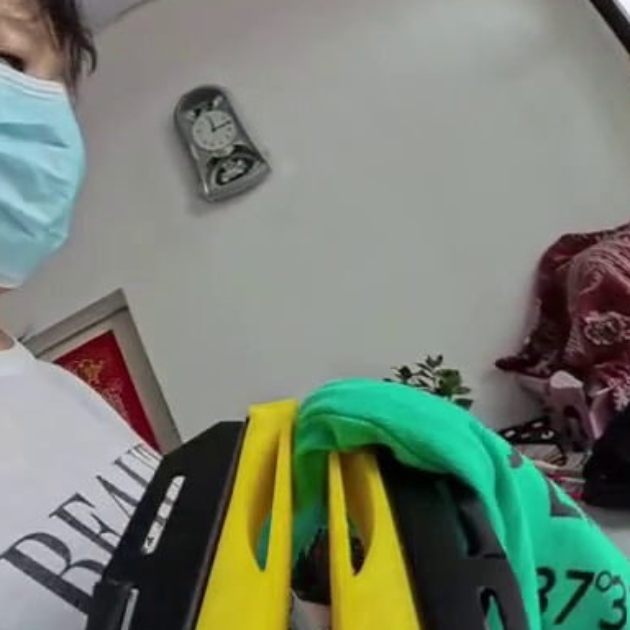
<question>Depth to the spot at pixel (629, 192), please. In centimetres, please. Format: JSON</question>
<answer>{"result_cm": 188.8}</answer>
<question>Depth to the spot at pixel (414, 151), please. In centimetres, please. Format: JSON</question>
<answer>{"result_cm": 197.7}</answer>
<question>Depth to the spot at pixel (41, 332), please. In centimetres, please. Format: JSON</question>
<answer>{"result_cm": 204.3}</answer>
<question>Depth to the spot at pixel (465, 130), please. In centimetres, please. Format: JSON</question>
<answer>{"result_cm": 197.1}</answer>
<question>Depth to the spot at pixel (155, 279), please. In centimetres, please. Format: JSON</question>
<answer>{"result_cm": 199.8}</answer>
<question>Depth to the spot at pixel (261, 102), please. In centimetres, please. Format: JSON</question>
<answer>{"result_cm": 201.9}</answer>
